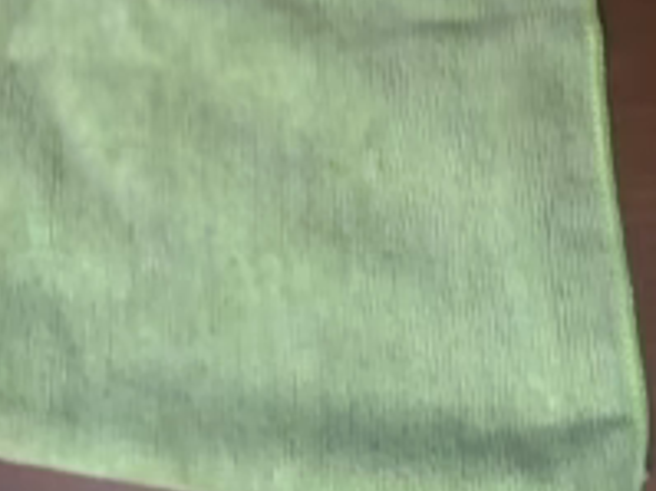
### For this image, determine the depth of the surface at column 568, row 1. Use inches.
about 11.7 in

### What's the z-distance of the surface at column 97, row 70 from the camera? Use inches.
about 13.0 in

### Guess how far the surface at column 1, row 64 is from the lens. Use inches.
about 13.3 in

### Say whether the surface at column 341, row 393 is located less than 30 in from the camera that shot this. True or false?
true

### the surface at column 219, row 225 further than 20 in from cam
True or false?
false

### Depth to the surface at column 100, row 337, please. Use inches.
about 12.7 in

### The surface at column 535, row 430 closer than 28 in to the lens? True or false?
true

